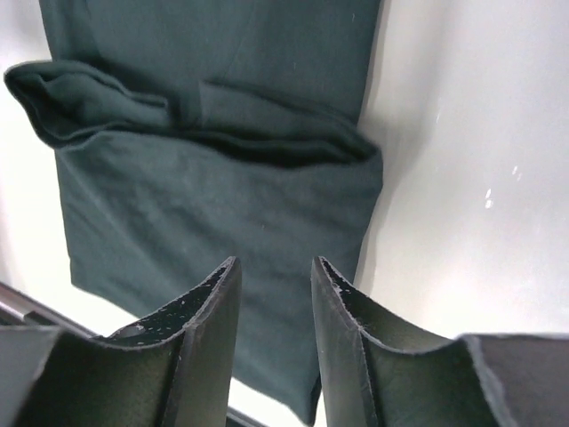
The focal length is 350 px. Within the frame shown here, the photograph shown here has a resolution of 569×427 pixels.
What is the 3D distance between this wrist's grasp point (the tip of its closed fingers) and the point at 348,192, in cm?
6.3

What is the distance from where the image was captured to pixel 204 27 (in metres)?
0.189

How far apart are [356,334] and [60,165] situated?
0.301 metres

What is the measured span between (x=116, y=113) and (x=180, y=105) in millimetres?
49

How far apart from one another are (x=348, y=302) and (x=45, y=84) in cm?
25.5

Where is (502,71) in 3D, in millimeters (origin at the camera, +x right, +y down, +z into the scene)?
(94, -62, 148)

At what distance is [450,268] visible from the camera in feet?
0.607

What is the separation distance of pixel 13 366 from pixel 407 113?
0.572ft

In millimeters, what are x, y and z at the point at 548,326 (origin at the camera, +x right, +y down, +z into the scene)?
(133, 55, 173)

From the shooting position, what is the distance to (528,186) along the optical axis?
6.20 inches

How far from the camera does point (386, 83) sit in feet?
0.555

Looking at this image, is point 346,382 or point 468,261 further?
point 468,261

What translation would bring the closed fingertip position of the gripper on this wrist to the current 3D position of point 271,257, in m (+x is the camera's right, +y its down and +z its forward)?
(-0.004, 0.006, 0.072)

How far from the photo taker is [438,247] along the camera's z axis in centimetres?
18.4

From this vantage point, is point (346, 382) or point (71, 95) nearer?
point (346, 382)

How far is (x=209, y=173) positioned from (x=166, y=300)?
125 mm

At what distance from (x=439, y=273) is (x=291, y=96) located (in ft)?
0.408

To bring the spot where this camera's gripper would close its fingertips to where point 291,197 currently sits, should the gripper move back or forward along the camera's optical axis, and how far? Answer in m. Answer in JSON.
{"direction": "forward", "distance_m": 0.055}

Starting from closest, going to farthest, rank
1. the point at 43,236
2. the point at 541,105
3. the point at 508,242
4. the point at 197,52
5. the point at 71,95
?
the point at 541,105 < the point at 508,242 < the point at 197,52 < the point at 71,95 < the point at 43,236

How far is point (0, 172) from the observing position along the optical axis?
35.7 cm

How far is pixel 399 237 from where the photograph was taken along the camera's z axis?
0.629 feet

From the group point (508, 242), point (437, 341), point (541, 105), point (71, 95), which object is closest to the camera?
point (437, 341)

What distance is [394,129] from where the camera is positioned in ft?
0.573

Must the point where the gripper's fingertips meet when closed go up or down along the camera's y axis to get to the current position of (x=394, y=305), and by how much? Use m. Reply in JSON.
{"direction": "down", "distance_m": 0.033}

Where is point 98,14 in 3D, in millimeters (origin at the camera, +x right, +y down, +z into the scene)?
(-119, -129, 220)

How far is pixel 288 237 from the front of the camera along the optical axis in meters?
0.211
